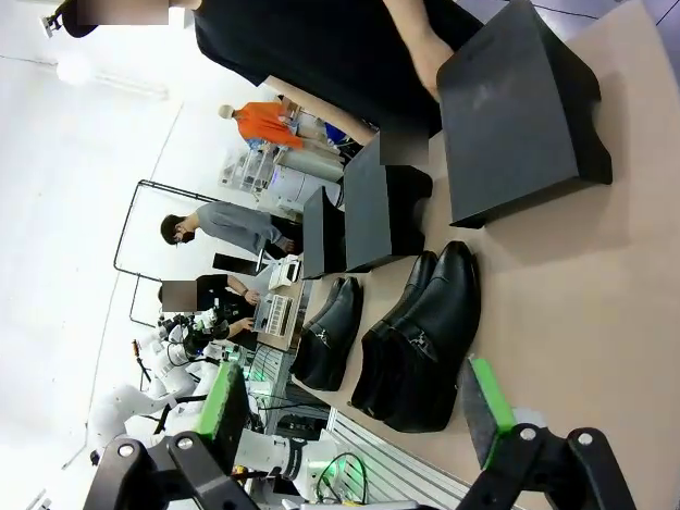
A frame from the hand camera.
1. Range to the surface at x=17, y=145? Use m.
3.820
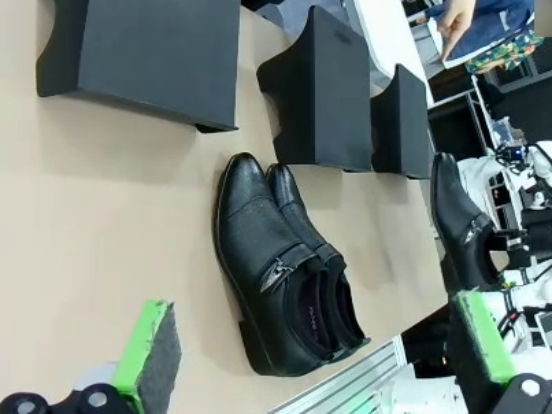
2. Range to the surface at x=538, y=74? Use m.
4.421
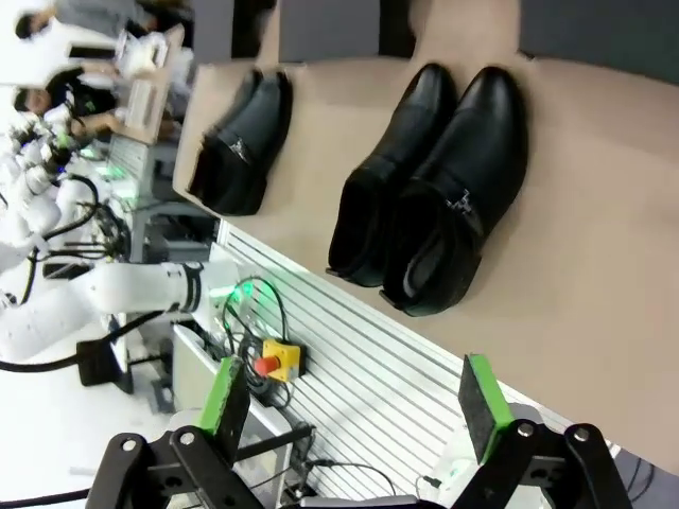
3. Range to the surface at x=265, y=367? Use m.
0.738
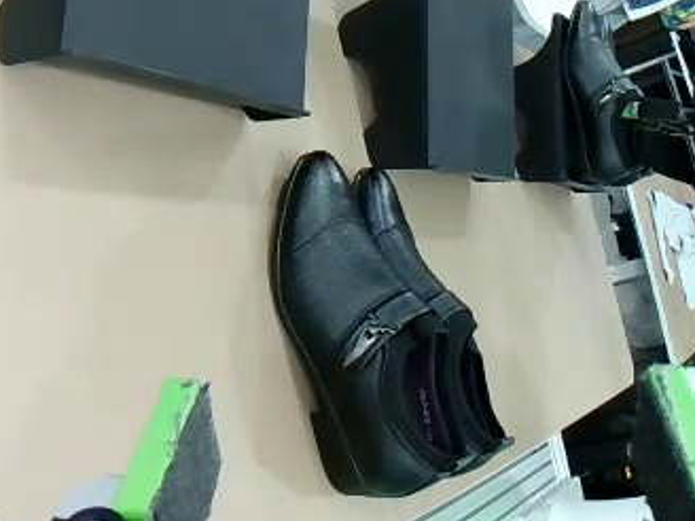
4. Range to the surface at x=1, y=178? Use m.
0.401
